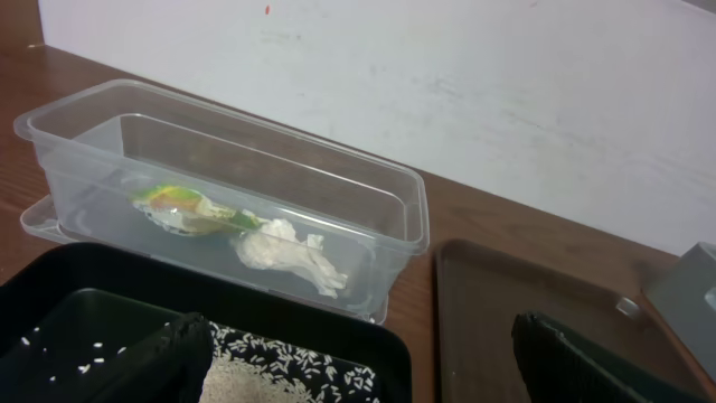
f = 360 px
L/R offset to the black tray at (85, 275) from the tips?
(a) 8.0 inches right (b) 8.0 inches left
(b) 8.0 inches left

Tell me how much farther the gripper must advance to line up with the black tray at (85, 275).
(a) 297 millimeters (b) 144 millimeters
(b) 144 millimeters

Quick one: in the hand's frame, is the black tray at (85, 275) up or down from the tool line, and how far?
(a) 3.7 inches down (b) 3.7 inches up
(a) 3.7 inches down

